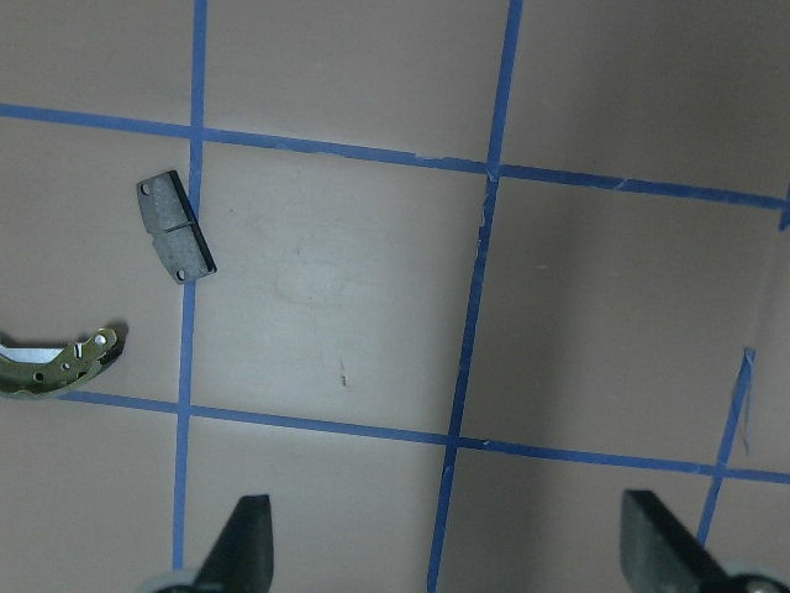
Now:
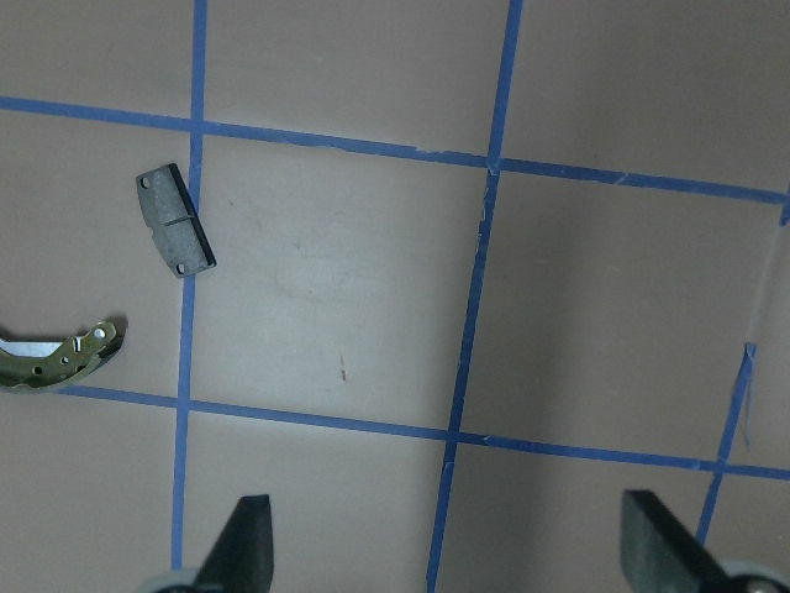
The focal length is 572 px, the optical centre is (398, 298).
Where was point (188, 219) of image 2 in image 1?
[188, 225]
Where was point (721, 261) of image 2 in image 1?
[721, 266]
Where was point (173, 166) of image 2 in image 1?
[173, 172]
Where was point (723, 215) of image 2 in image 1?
[723, 221]
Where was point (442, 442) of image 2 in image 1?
[442, 447]
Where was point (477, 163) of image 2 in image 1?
[476, 169]
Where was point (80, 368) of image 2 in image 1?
[81, 374]
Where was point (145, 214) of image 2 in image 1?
[145, 221]
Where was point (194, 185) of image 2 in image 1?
[194, 192]
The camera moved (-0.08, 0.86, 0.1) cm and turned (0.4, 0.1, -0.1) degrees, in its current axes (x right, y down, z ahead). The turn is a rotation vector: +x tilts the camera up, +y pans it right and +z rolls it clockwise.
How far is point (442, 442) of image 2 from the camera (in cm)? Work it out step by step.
In image 1: (442, 447)
Lens distortion: small
Without the rotation = (442, 447) rotated by (-0.4, -0.1, 0.1) degrees = (441, 451)
Shift in y = 451 - 442 = 9 px, too small to triangulate
Depth by eye ≈ 51.0 cm
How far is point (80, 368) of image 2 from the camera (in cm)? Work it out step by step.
In image 1: (81, 374)
Lens distortion: small
Without the rotation = (81, 374) rotated by (-0.4, -0.1, 0.1) degrees = (79, 378)
Shift in y = 378 - 368 = 10 px
Pixels from centre = 378 - 298 = 80 px
Depth = (focal length × move down - pixels from centre × move ahead) / shift = (572 × 0.86 - 80 × 0.1) / 10 = (491.92 - 8) / 10 = 483.92 / 10 = 48.4 cm
